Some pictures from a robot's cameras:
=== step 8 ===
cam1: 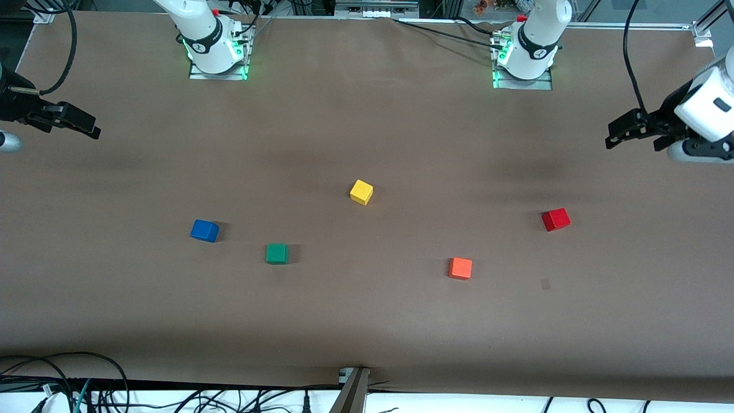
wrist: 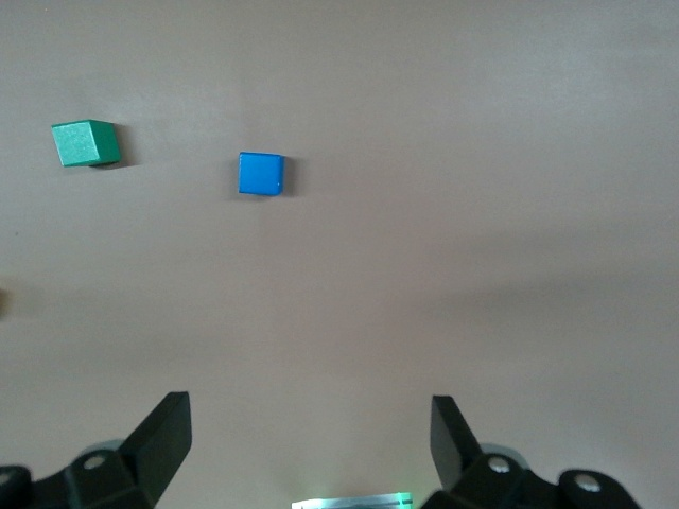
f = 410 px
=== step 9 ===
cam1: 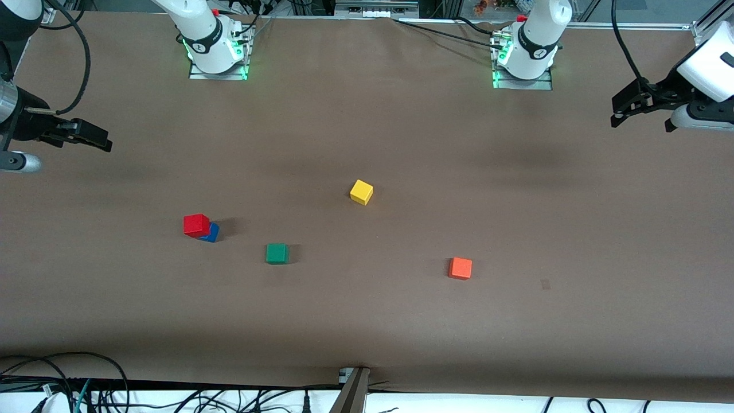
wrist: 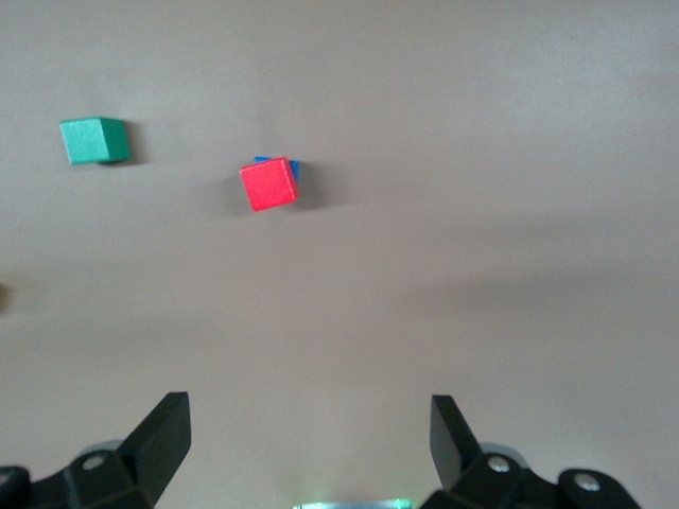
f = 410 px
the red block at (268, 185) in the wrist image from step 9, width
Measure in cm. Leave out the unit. 5.2
